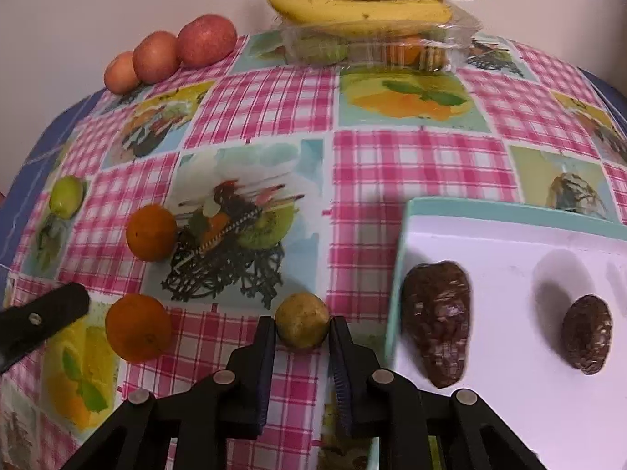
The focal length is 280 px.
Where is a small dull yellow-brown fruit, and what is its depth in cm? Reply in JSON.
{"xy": [303, 320], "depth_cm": 11.3}
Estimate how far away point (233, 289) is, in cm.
15.5
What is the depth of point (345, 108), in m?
0.188
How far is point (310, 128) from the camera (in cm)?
18.6
